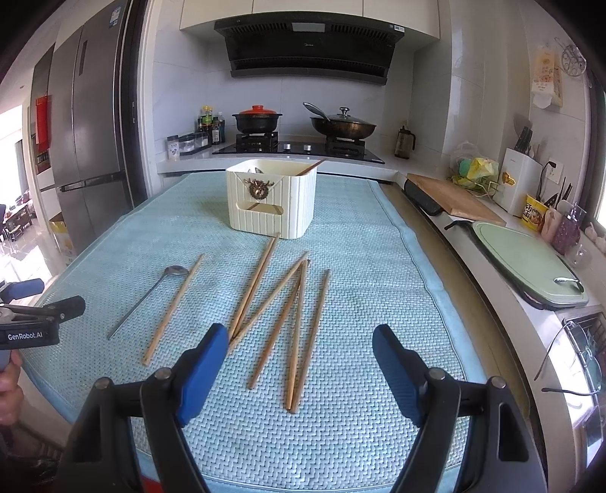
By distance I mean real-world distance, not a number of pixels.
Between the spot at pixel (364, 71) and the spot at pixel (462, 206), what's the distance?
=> Approximately 1025 mm
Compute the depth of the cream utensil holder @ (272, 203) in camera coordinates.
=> Approximately 415 mm
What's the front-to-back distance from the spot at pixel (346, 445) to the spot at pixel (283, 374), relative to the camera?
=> Approximately 64 mm
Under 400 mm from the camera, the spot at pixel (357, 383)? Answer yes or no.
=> Yes
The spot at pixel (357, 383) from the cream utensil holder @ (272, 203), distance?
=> Approximately 326 mm
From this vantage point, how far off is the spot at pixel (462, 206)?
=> Approximately 476 mm
